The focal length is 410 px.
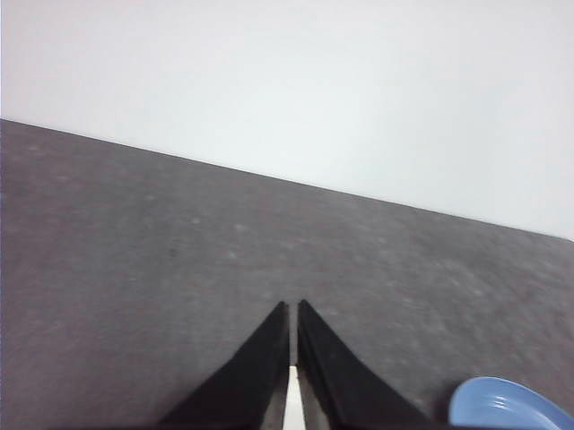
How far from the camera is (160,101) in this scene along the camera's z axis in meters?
0.678

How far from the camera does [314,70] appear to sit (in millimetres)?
707

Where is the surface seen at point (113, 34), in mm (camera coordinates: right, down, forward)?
(-270, -271, 613)

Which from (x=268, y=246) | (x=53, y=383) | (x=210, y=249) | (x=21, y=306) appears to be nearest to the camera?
(x=53, y=383)

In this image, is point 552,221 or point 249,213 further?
point 552,221

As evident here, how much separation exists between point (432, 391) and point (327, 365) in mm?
441

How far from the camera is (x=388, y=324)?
53.5 centimetres

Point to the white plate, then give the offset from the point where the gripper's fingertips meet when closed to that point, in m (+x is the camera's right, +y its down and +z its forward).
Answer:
[292,410], offset (-0.002, 0.152, 0.256)

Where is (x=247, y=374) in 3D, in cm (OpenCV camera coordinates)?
(-0.9, 3.2, 8.2)

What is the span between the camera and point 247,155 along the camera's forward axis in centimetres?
76.6

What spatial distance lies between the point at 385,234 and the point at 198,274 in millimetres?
386

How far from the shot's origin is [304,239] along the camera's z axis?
2.110ft

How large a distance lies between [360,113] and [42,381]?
2.094 ft

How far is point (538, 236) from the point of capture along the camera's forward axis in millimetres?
1028

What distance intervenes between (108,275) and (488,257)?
0.699 metres

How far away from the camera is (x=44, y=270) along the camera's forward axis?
1.383ft

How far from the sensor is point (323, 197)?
2.630 feet

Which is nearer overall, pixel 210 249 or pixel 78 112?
pixel 210 249
